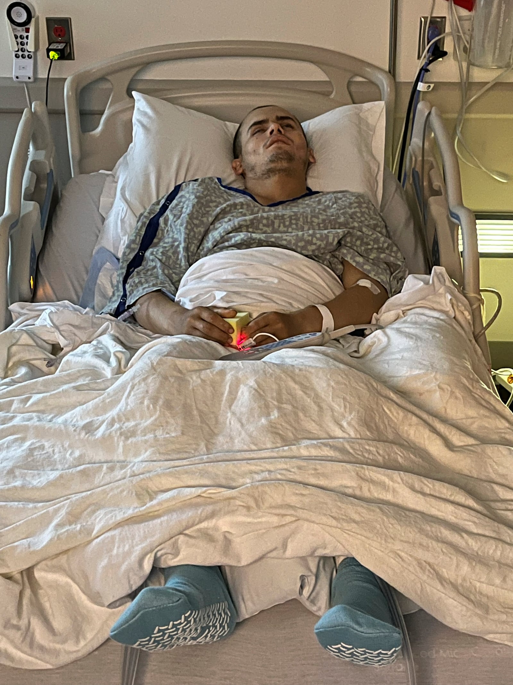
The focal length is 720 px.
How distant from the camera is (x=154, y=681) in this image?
1026mm

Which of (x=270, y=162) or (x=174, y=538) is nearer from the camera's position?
(x=174, y=538)

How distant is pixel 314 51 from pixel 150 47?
22.9 inches

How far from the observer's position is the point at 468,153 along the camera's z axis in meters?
2.81

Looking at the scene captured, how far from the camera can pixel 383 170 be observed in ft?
7.95

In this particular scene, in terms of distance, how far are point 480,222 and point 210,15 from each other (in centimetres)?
129

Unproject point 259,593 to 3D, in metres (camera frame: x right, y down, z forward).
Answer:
(0.00, 0.39, 1.12)

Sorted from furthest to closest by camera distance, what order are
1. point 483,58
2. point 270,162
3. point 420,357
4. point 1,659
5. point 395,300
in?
point 483,58 → point 270,162 → point 395,300 → point 420,357 → point 1,659

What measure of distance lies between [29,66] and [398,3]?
1.36 m

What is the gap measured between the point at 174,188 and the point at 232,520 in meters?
1.36

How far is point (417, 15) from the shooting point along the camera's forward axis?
2602mm

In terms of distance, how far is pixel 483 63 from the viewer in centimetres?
262

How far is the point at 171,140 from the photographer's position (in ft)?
7.77

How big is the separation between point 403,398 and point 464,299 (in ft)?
1.90

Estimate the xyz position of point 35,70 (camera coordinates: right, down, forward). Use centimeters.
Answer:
(-82, -101, 266)

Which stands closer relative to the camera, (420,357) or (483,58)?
(420,357)

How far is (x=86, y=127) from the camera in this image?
8.83 feet

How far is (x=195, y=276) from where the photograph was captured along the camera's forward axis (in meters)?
1.95

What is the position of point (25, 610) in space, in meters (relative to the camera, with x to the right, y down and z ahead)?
(-0.34, 0.40, 1.07)

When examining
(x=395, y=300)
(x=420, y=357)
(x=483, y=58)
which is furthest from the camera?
(x=483, y=58)

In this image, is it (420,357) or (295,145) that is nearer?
(420,357)

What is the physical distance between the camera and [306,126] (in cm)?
247

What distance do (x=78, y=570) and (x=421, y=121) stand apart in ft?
6.19
